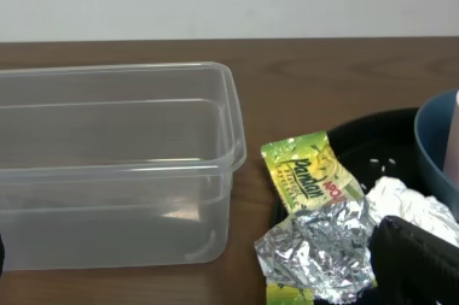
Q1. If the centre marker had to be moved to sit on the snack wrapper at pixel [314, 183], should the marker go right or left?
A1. right

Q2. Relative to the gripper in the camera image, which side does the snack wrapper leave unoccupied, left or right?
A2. left

